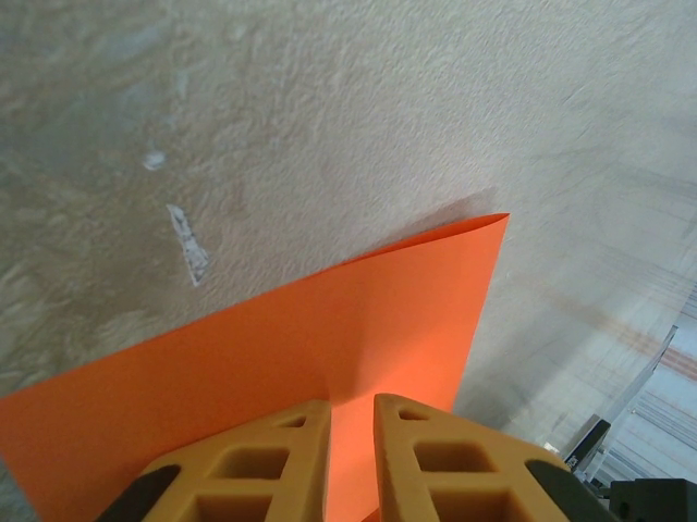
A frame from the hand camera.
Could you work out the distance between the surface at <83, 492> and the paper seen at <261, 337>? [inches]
1.3 in.
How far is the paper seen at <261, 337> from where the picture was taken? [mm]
70 mm.
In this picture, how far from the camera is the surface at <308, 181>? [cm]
6.3 cm.
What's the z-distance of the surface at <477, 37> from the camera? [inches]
2.9 in.
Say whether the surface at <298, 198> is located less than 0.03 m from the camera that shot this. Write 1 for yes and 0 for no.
0
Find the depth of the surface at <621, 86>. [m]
0.120 m.
